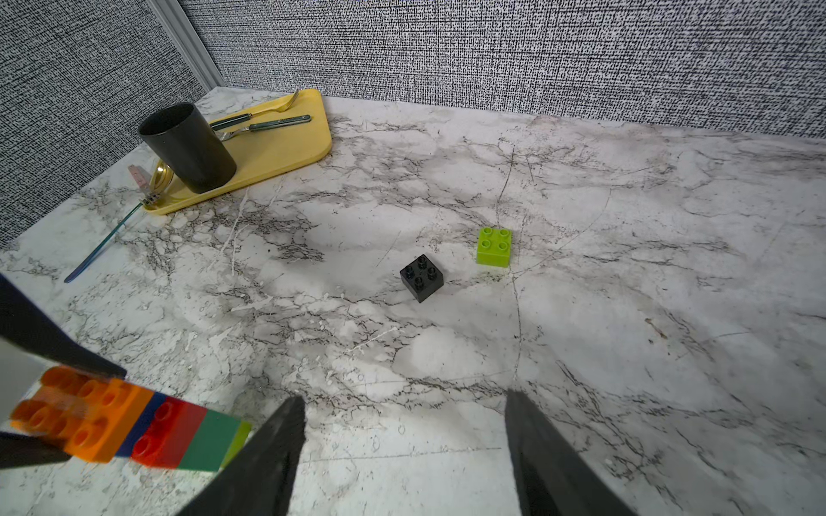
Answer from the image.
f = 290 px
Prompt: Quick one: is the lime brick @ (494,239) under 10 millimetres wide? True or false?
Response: false

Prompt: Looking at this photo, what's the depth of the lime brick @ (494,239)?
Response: ~298 millimetres

